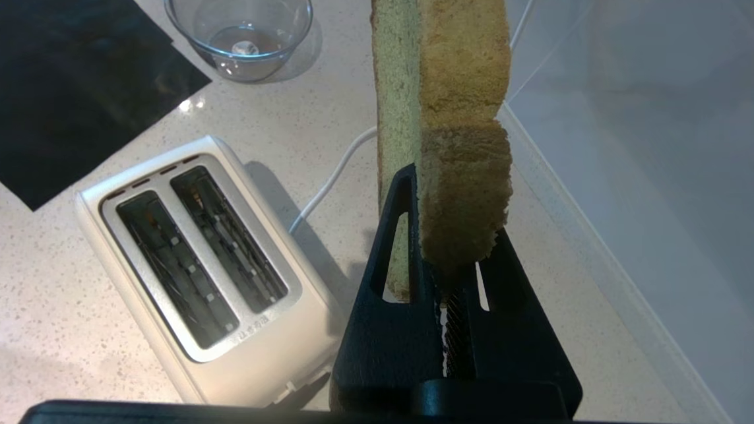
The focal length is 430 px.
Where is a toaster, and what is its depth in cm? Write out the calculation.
Pixel: (200, 257)
Edge pixels: (147, 161), (285, 394)
Size in the image = √((285 - 147)² + (394 - 161)²) = 271 px
Real size ≈ 21.3 cm
Distance from the camera = focal length · real size / size in the image = 430 · 21.3 / 271 = 33.8 cm
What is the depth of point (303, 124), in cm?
58.2
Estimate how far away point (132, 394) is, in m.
0.415
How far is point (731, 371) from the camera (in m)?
0.519
